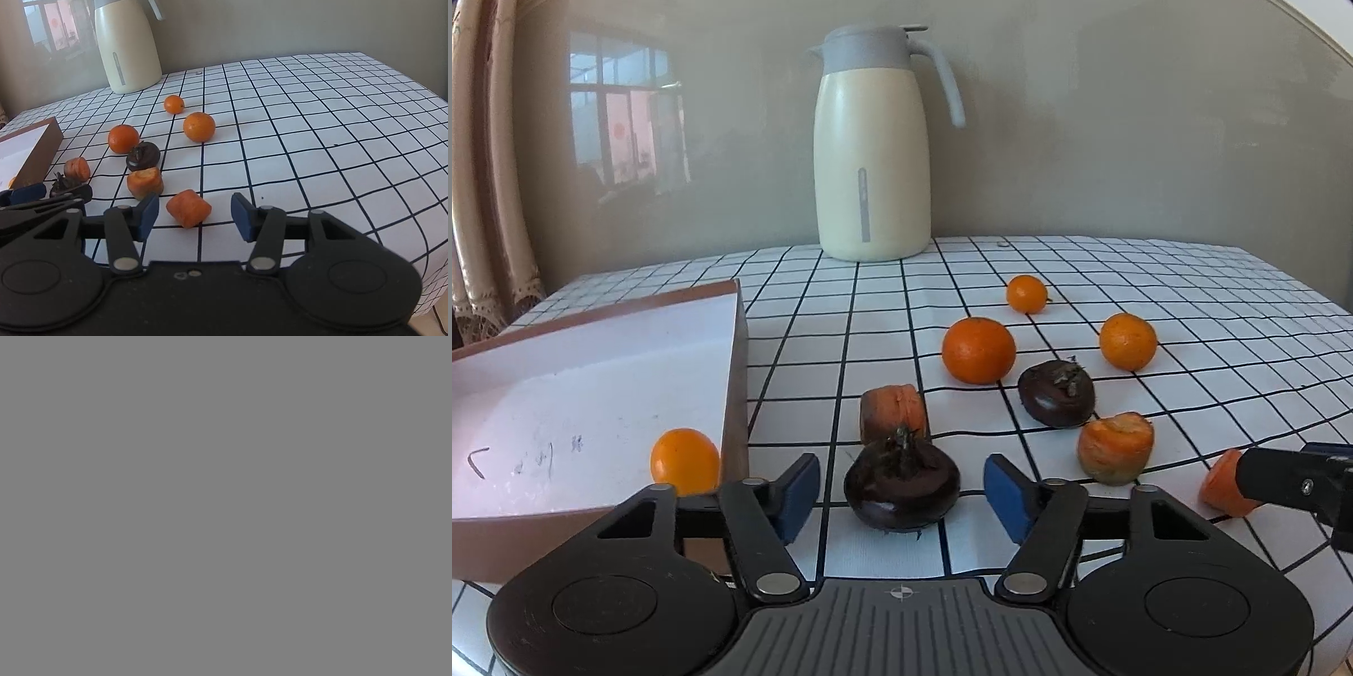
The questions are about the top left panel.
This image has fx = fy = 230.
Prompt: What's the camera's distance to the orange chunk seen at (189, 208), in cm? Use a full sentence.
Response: Relative to the camera, the orange chunk seen at (189, 208) sits at a depth of 17.5 centimeters.

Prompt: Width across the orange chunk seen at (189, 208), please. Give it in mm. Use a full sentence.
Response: The width of the orange chunk seen at (189, 208) is 31 millimeters.

